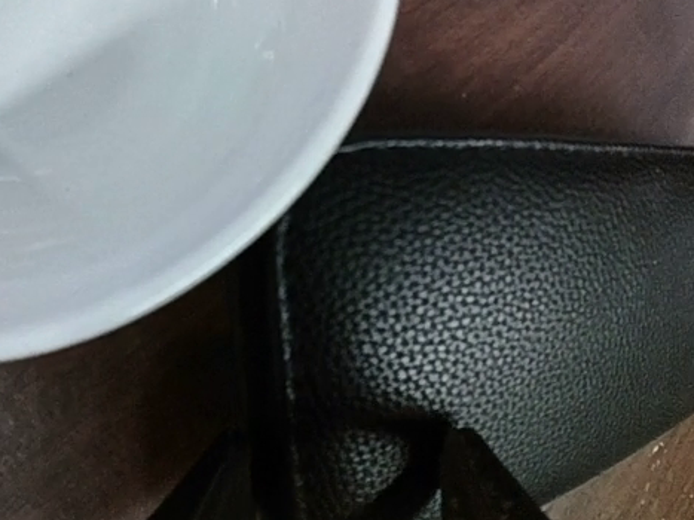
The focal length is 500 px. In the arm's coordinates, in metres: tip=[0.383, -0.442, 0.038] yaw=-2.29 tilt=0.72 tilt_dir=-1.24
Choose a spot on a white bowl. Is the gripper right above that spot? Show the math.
White bowl: at (79, 48)
Going straight down, the gripper lands at: (307, 422)
Offset right in the picture: about -0.060 m
Offset up in the picture: about 0.085 m
Picture right, in the arm's axes = (cos(yaw), sin(yaw)) = (cos(-2.29), sin(-2.29)) = (-0.659, -0.752)
Picture up, in the arm's axes = (-sin(yaw), cos(yaw)) = (0.752, -0.659)
Move = offset right * picture right + offset up * picture up = -0.060 * (-0.659, -0.752) + 0.085 * (0.752, -0.659) = (0.103, -0.011) m
Goal = tip + move = (0.383, -0.442) + (0.103, -0.011) = (0.486, -0.453) m
Length of the move = sqrt(0.103^2 + (-0.011)^2) = 0.104 m
Lined up (within 0.02 m)? 0.104 >= 0.02, so no
